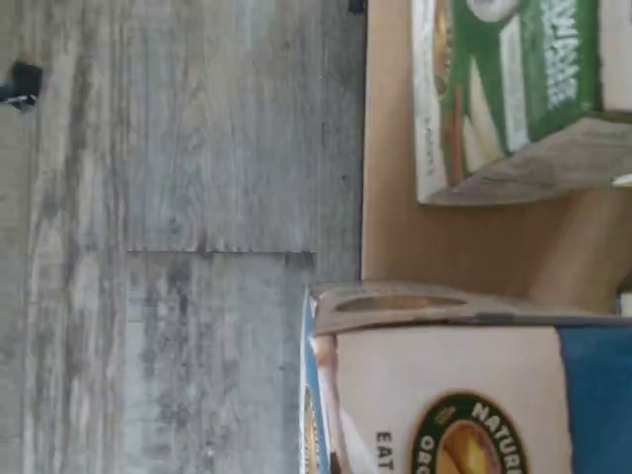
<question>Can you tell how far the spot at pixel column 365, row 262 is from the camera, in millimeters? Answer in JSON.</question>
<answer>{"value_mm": 340}</answer>
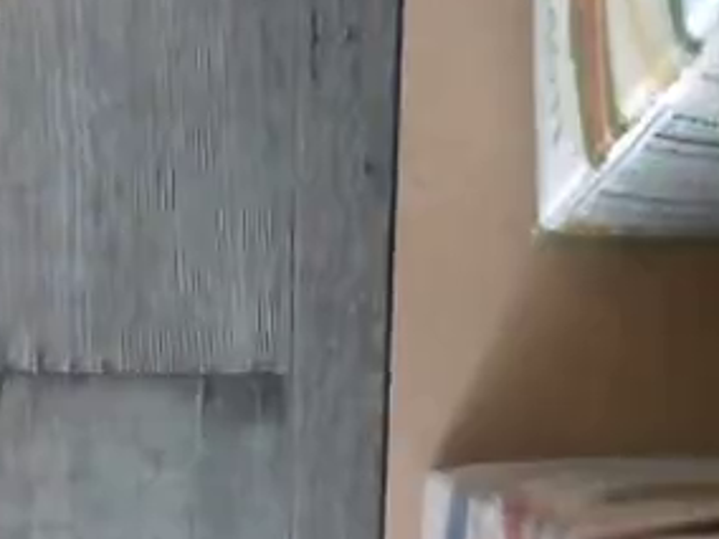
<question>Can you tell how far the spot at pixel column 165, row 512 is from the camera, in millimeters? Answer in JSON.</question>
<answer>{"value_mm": 387}</answer>
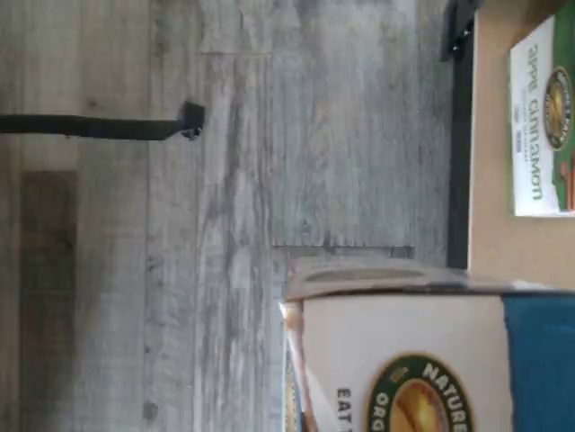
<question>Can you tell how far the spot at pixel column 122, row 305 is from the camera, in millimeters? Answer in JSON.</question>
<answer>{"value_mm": 508}</answer>
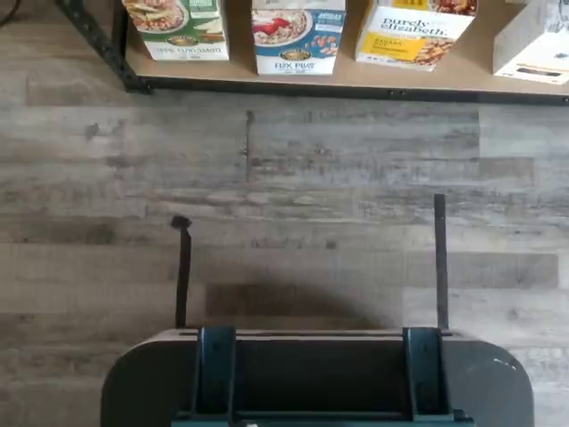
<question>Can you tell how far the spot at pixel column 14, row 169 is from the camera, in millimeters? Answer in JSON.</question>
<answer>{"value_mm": 964}</answer>
